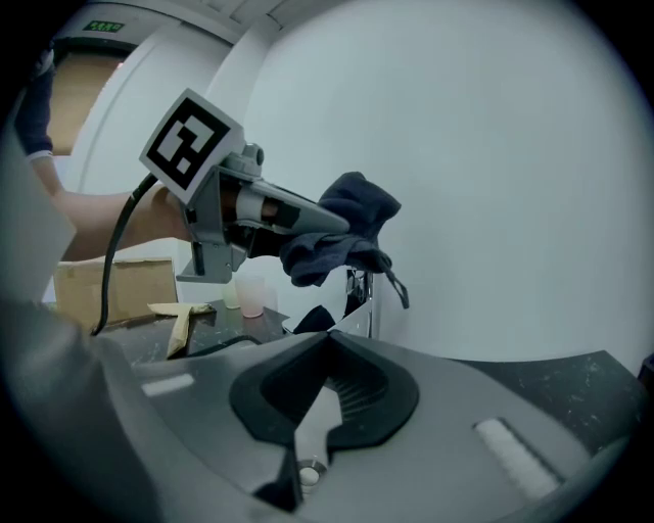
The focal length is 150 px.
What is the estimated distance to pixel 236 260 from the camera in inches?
5.37

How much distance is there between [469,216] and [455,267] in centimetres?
8.0

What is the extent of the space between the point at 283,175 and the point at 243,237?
299mm

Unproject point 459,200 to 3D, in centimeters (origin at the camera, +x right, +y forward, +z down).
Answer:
(19.8, 18.4, -8.7)

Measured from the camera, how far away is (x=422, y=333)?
0.729 ft

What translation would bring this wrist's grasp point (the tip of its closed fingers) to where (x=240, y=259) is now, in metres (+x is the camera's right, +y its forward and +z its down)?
(-0.078, 0.031, -0.052)

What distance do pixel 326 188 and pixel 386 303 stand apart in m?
0.25

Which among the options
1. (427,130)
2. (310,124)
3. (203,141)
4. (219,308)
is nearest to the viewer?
(203,141)

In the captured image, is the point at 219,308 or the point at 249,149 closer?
the point at 249,149

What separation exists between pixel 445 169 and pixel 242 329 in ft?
1.64

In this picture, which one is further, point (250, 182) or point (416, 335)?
point (416, 335)

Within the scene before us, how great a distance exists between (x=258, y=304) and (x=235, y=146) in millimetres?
352

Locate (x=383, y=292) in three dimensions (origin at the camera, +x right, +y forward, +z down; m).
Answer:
(0.096, 0.257, 0.060)

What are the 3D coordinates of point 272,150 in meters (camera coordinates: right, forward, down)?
(-0.168, 0.394, -0.324)

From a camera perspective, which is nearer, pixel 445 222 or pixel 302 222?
pixel 302 222

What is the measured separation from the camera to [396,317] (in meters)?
0.25

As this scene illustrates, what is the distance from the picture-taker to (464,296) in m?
0.19

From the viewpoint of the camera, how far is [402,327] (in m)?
0.24

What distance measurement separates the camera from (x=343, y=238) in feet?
0.44

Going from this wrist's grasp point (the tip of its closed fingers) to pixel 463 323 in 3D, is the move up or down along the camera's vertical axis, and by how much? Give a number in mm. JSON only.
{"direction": "down", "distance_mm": 49}

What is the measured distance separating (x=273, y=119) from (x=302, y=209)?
0.53 m

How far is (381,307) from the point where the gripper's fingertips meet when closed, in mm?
187

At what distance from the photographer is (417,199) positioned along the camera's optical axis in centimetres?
21.9

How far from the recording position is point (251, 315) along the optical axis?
13.96 inches

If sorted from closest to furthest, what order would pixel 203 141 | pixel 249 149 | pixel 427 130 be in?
pixel 203 141 → pixel 249 149 → pixel 427 130

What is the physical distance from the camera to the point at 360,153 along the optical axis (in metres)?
0.26

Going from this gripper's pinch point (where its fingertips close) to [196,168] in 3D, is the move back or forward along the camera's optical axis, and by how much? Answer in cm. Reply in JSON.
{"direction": "back", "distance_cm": 3.3}
